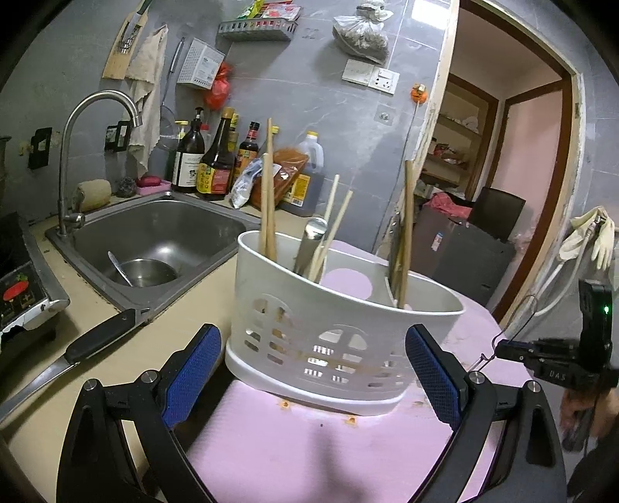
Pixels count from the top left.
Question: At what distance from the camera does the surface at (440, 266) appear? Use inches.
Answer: Approx. 43.5 in.

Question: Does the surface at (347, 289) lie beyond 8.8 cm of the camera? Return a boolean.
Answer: True

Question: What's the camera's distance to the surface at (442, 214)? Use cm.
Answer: Approx. 117.1 cm.

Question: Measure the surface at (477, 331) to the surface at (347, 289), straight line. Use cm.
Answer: Approx. 36.3 cm.

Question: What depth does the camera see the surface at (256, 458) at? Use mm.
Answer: Approx. 130 mm.

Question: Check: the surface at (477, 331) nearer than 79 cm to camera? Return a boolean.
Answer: True

